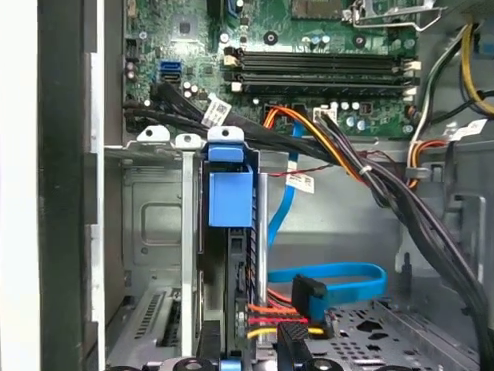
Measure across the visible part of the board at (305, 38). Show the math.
Actual span ≈ 24.4 cm
Opposite edges: (127, 36), (416, 40)
Apparent span = sqrt((416 - 127)^2 + (40 - 36)^2) = 289 px
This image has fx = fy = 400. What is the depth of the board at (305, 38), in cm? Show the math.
Distance from the camera = focal length * actual span / apparent span = 400 * 24.4 / 289 = 33.8 cm
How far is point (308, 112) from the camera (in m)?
0.326
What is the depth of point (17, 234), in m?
0.343
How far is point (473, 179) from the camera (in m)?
0.266
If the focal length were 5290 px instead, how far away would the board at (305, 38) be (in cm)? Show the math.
Distance from the camera = focal length * actual span / apparent span = 5290 * 24.4 / 289 = 446.6 cm
